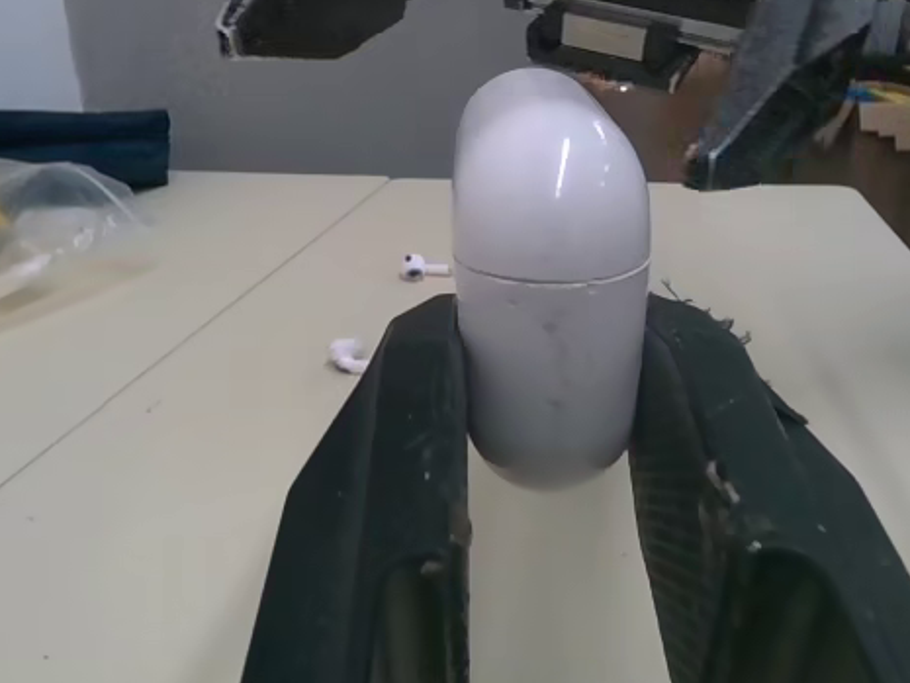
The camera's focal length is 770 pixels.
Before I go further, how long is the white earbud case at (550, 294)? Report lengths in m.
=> About 0.047 m
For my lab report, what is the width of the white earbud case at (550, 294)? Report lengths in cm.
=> About 2.0 cm
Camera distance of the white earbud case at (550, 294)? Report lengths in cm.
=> About 7.5 cm
